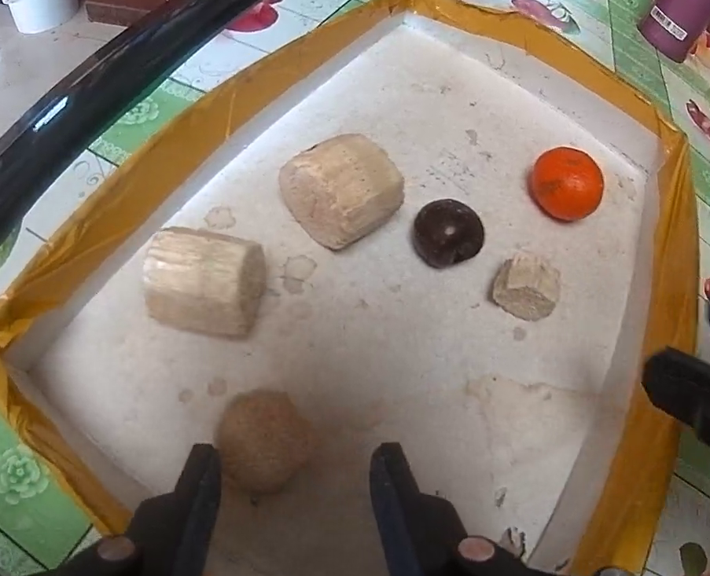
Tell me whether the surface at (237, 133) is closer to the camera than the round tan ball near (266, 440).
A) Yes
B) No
B) No
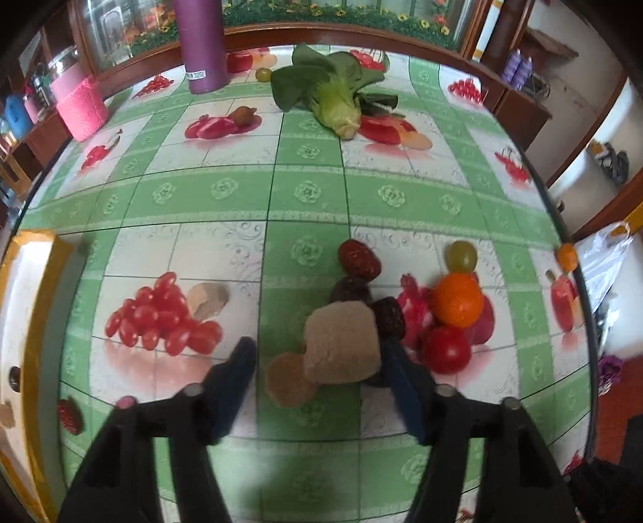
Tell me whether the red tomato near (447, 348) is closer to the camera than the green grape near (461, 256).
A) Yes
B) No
A) Yes
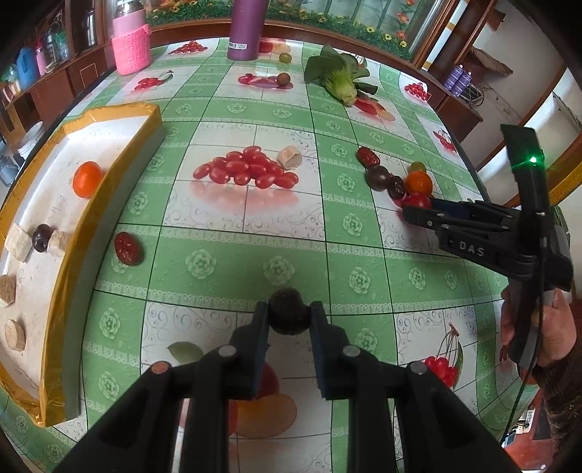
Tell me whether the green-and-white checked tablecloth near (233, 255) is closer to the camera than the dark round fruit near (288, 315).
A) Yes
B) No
B) No
